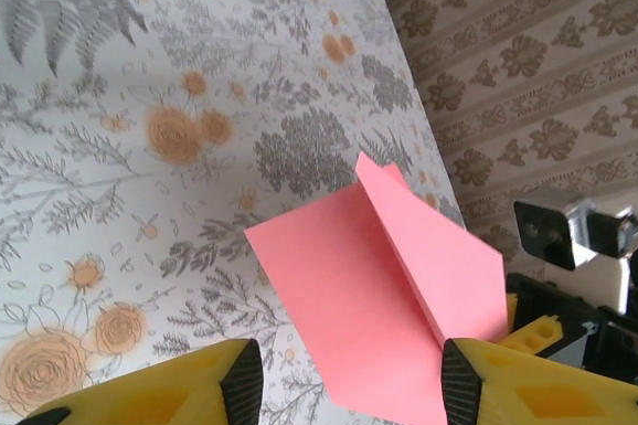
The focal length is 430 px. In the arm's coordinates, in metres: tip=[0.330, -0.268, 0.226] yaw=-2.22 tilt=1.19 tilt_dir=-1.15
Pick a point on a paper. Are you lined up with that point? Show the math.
Paper: at (378, 277)
Where the gripper would land, going straight down: (31, 402)
Error right in the picture ≈ 0.089 m
Error up in the picture ≈ 0.053 m
Picture right, in the arm's axes = (cos(yaw), sin(yaw)) = (cos(-2.22), sin(-2.22)) = (-0.605, -0.797)
Picture up, in the arm's axes = (-sin(yaw), cos(yaw)) = (0.797, -0.605)
Move = error right × picture right + error up × picture up = 0.089 × (-0.605, -0.797) + 0.053 × (0.797, -0.605) = (-0.012, -0.103) m
New position = tip + move = (0.330, -0.268) + (-0.012, -0.103) = (0.318, -0.371) m
Distance to move = √((-0.012)² + (-0.103)²) = 0.104 m
Lined up (within 0.02 m)? 0.104 ≥ 0.02, so no
